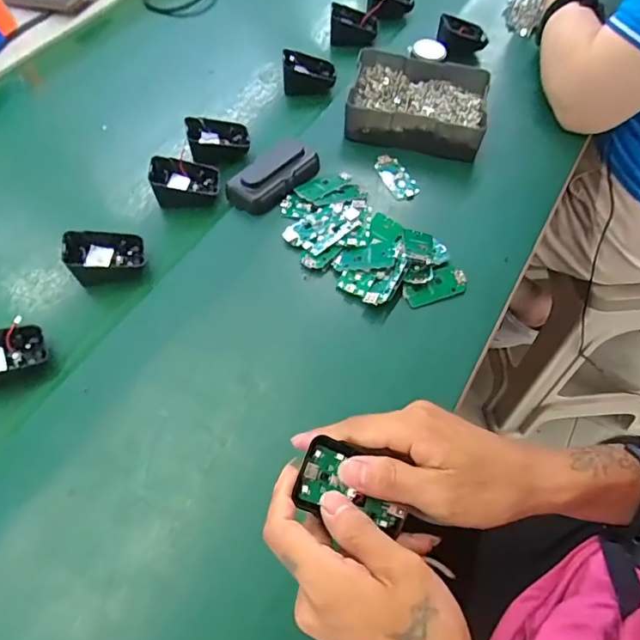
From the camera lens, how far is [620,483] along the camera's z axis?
291 millimetres

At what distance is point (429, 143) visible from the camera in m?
0.583

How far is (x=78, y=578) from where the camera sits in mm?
338

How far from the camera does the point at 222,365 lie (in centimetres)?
44.2

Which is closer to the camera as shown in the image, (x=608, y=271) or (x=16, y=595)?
(x=16, y=595)

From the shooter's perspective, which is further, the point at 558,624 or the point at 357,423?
the point at 558,624

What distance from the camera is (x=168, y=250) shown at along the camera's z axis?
52.2cm

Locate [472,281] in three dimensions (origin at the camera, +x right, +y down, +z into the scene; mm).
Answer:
(152, -38, 488)

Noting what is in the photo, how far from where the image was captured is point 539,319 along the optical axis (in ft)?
3.283

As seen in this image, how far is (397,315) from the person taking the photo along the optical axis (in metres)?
0.475

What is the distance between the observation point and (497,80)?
68.0cm

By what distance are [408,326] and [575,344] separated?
22.31 inches

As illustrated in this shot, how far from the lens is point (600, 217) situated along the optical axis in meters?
0.719

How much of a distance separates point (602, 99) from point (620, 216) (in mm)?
181

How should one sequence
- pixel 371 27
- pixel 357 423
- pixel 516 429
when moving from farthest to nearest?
pixel 516 429 → pixel 371 27 → pixel 357 423

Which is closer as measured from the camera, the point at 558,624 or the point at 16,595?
the point at 16,595

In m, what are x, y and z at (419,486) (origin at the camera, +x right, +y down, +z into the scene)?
(0.056, 0.093, 0.268)

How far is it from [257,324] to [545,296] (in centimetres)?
71.8

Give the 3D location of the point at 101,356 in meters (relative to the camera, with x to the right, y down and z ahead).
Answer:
(-0.193, 0.034, 0.448)

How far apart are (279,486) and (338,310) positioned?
0.740 feet

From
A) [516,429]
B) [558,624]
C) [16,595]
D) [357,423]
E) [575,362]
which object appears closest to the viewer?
[357,423]

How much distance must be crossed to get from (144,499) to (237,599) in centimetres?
10.0

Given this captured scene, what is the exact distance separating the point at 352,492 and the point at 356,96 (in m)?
0.487
